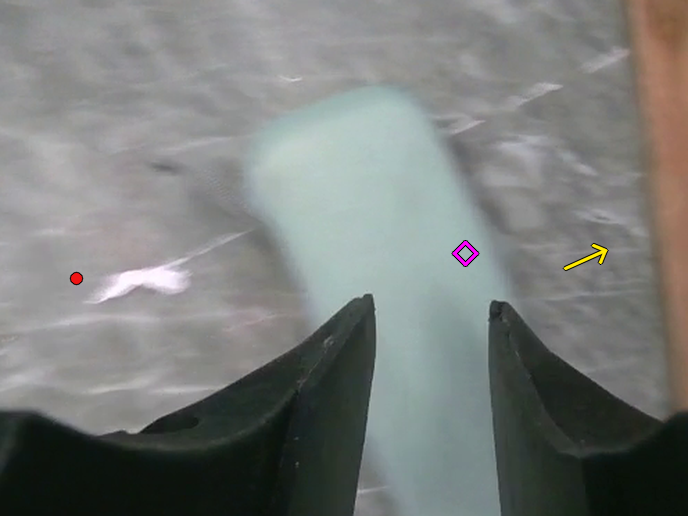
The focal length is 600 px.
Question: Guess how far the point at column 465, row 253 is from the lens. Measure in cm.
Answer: 21.2 cm

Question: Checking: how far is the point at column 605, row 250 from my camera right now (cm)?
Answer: 25.9 cm

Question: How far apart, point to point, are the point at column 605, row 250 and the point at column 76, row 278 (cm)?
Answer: 22.4 cm

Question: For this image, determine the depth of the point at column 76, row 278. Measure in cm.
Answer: 26.4 cm

